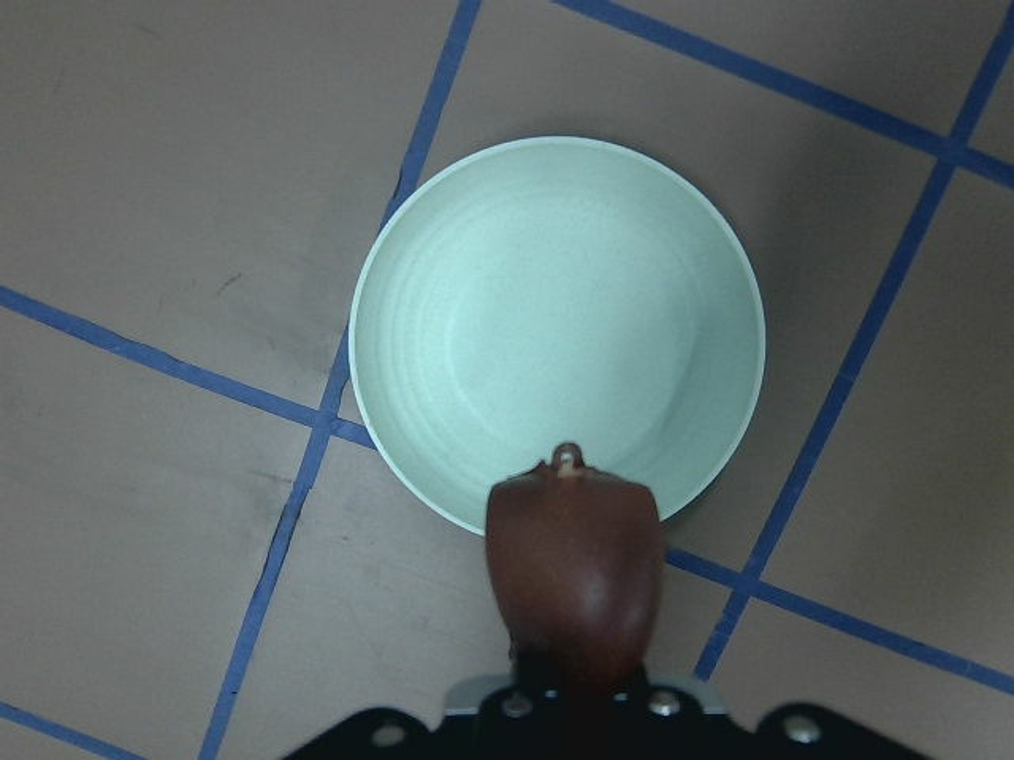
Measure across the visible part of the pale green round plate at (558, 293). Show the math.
Actual span ≈ 19.7 cm
Edge pixels: (351, 347), (763, 315)
Apparent span = √((763 − 351)² + (347 − 315)²) = 413 px
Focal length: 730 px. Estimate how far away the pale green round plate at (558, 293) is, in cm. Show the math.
Depth = focal length × actual span ÷ apparent span = 730 × 19.7 ÷ 413 = 34.8 cm
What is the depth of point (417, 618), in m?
0.407
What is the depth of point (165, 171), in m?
0.372
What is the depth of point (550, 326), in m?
0.373
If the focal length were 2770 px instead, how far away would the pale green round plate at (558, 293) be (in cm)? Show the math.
Depth = focal length × actual span ÷ apparent span = 2770 × 19.7 ÷ 413 = 132.1 cm
